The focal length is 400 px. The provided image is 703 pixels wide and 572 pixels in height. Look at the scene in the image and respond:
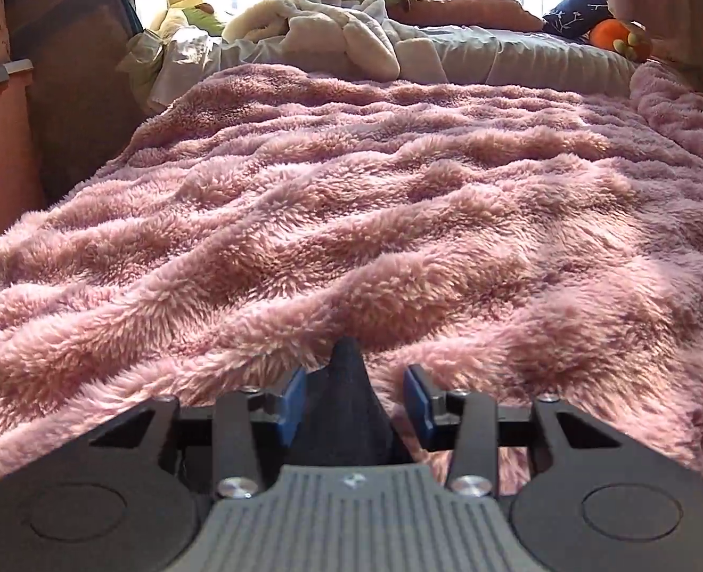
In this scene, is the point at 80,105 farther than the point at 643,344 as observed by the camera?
Yes

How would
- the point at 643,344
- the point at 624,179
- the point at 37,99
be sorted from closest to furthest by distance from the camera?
the point at 643,344 < the point at 624,179 < the point at 37,99

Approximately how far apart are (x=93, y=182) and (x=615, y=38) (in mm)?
1374

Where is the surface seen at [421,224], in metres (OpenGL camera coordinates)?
(0.046, 0.041, -0.262)

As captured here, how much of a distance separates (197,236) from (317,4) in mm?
794

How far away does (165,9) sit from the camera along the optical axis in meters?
0.762

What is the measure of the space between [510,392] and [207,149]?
1.598 ft

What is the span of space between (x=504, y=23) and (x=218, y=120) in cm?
105.9

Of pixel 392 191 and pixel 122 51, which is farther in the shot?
pixel 122 51

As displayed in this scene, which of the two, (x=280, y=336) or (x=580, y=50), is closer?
(x=280, y=336)

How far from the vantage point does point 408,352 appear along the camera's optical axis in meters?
0.174

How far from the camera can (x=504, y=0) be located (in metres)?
1.029

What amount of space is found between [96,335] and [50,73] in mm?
833

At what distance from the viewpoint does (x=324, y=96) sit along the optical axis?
601 mm

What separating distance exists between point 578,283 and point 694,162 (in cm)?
47.7

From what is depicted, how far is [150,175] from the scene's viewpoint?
0.390 m

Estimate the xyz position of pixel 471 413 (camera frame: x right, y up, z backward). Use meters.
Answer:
(0.025, -0.027, -0.080)

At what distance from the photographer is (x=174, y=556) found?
4.3cm

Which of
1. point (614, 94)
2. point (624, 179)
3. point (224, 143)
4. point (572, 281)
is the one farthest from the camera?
point (614, 94)

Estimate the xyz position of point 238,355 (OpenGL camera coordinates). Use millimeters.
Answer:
(-53, -33, -182)

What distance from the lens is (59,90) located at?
629 millimetres

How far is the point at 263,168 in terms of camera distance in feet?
1.199

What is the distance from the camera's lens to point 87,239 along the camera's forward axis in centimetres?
28.3
